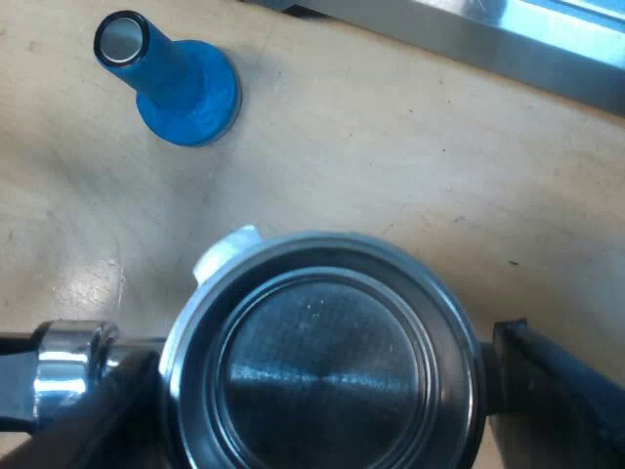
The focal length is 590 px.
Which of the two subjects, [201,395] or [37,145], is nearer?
[201,395]

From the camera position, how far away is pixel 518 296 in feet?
0.85

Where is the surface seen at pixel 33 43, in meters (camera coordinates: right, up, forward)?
(-0.152, 0.107, 0.319)

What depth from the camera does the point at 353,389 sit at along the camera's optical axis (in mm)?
116

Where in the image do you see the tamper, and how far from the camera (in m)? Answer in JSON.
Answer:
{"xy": [181, 88], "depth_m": 0.261}

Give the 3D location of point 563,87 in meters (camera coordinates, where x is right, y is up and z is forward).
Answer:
(0.097, 0.063, 0.240)

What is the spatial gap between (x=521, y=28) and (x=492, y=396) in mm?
153

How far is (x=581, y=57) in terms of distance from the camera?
213 mm

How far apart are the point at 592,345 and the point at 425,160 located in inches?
4.16

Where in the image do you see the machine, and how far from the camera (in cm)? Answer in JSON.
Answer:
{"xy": [488, 39], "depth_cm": 22.7}

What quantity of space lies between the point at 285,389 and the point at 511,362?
0.137 feet

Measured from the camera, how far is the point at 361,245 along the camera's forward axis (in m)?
0.11

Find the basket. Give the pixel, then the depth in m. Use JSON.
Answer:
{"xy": [323, 342], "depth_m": 0.117}

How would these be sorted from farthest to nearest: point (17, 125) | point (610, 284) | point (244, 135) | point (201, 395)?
point (17, 125) > point (244, 135) > point (610, 284) > point (201, 395)

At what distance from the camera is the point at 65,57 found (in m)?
0.31

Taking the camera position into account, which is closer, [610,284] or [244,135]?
[610,284]

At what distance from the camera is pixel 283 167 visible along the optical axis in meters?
0.28

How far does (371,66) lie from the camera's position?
28.0 cm

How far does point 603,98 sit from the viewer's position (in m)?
0.23

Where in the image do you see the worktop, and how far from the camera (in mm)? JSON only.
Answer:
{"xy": [390, 165], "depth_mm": 274}

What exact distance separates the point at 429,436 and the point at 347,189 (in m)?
0.17
